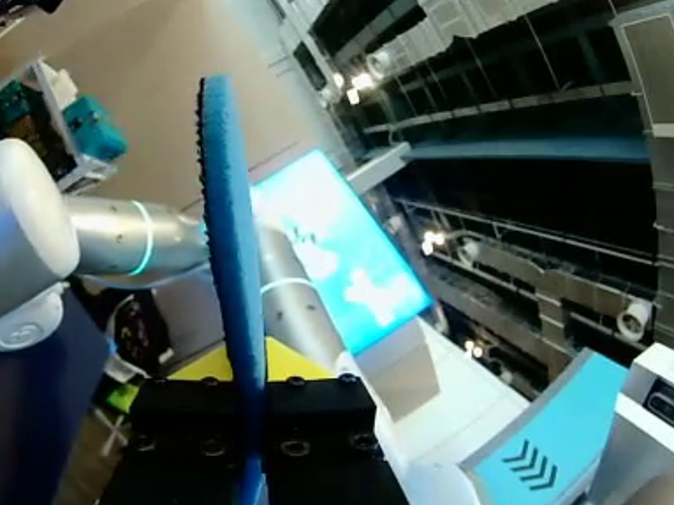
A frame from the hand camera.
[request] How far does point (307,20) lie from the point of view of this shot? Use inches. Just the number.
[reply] 228.9
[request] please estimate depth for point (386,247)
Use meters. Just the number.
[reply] 1.807
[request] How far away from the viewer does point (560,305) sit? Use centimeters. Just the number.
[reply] 493.8
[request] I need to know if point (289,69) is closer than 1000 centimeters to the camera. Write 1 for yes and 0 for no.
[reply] 1
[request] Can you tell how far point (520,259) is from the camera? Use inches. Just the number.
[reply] 213.1
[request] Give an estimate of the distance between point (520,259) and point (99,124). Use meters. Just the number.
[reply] 5.718
